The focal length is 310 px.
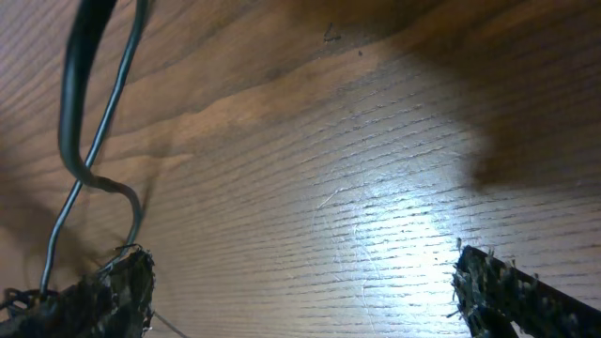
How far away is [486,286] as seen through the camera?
0.074 meters

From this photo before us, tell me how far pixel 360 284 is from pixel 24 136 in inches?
10.59

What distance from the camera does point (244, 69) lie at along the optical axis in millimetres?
136

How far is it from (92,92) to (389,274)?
7.77 inches

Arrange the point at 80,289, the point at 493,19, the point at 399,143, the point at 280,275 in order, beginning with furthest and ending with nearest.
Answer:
the point at 280,275, the point at 399,143, the point at 493,19, the point at 80,289

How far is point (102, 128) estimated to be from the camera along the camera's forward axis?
189 millimetres

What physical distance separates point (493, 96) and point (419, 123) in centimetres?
2.5

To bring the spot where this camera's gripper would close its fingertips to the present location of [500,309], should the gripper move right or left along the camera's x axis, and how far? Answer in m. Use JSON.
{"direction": "right", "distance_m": 0.047}

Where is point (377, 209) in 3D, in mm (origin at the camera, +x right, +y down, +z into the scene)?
(34, 18, 133)

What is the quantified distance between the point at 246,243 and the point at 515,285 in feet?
0.432

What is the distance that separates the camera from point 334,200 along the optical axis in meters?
0.140

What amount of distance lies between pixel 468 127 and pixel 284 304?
0.136m

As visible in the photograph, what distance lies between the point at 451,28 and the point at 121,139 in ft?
0.603

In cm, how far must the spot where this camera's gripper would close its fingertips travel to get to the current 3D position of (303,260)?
6.6

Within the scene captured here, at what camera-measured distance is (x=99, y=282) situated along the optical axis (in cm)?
7.8

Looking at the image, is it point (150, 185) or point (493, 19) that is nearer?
point (493, 19)

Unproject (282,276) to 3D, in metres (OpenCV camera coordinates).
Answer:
(-0.009, 0.061, 0.170)

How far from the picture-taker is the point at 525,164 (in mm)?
104

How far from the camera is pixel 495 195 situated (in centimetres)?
11.1

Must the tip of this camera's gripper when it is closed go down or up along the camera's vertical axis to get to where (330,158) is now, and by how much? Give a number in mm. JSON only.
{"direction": "up", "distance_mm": 39}

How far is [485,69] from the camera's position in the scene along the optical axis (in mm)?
99

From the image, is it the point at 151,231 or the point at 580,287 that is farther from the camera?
the point at 151,231

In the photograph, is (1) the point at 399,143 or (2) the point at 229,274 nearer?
(1) the point at 399,143

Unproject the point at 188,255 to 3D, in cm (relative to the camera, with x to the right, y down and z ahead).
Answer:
(-7.2, 5.8, 19.9)

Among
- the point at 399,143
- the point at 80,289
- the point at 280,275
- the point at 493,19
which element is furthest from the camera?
the point at 280,275

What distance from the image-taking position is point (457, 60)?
4.00 inches

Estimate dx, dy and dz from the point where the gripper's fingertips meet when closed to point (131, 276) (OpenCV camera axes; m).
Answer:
(-0.048, -0.003, -0.007)
